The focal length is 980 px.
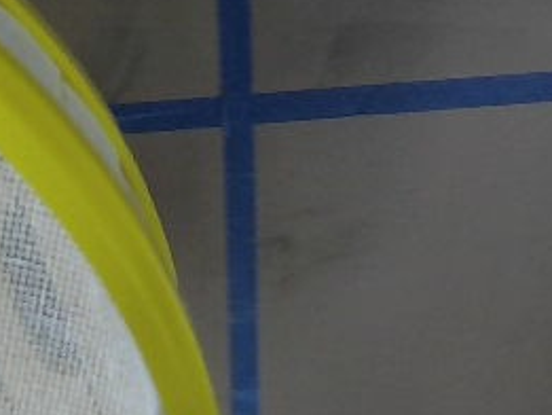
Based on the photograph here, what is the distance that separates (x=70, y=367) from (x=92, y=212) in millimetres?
52

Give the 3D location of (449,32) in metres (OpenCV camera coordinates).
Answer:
(0.053, -0.054, 0.309)

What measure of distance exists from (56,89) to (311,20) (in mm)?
182

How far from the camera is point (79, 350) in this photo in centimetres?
16.4

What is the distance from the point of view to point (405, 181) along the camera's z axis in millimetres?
326

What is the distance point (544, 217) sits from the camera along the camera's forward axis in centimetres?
34.1

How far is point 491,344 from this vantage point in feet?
1.170

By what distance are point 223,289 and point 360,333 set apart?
5.1cm

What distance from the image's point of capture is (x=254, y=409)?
13.72 inches

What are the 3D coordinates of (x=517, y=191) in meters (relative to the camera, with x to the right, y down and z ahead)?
(0.078, -0.006, 0.335)

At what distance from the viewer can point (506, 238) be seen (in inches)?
13.43

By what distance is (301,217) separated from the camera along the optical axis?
0.323 meters

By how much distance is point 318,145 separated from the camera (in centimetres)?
31.5

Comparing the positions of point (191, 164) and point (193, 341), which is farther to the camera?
point (191, 164)

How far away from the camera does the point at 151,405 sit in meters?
0.165

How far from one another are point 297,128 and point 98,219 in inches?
7.54

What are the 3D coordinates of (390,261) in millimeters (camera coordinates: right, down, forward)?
(37, 18, 336)

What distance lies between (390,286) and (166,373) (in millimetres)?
212

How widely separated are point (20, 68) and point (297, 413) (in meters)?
0.254

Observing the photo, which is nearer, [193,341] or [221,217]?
[193,341]
